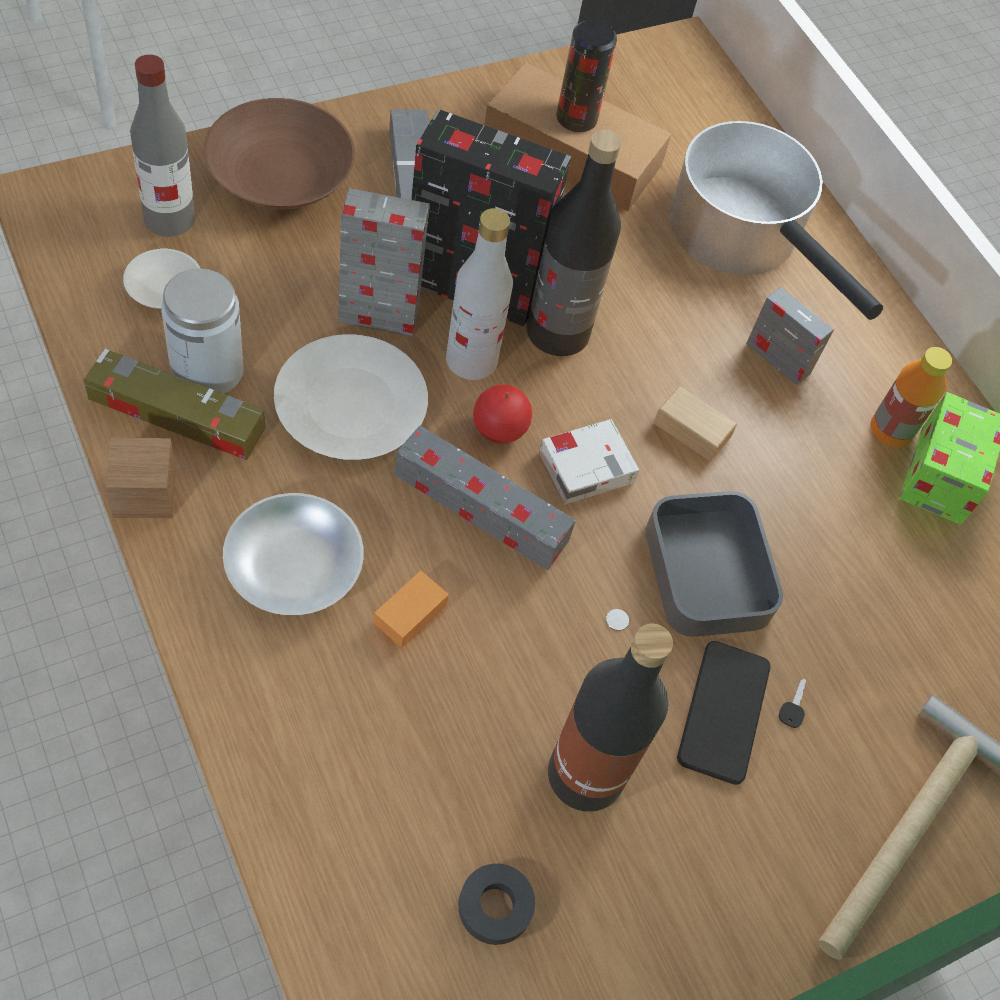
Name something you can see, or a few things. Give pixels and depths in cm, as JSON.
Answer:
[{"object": "pot", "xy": [756, 191], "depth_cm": 172.8}, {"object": "bowl", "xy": [279, 153], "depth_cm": 166.2}]

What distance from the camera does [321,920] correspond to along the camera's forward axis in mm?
1192

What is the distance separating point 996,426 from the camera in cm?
148.4

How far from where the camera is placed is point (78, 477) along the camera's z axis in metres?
2.447

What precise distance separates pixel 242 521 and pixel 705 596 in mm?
488

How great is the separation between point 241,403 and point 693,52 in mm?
872

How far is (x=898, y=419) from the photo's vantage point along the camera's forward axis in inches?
59.26

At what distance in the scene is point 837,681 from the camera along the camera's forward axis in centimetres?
137.8

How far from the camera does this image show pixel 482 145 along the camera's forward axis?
140.8 centimetres

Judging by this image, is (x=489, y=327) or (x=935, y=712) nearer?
(x=935, y=712)

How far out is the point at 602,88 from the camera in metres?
1.615

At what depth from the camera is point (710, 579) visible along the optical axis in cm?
141.9

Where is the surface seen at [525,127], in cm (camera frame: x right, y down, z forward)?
(3.2, -46.6, 167.1)

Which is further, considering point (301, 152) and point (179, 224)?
point (301, 152)

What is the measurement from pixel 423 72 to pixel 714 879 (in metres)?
2.330

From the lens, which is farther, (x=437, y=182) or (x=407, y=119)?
(x=407, y=119)

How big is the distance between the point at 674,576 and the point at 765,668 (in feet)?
0.444

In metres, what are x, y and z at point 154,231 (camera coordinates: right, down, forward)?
(-0.407, -0.317, 1.573)
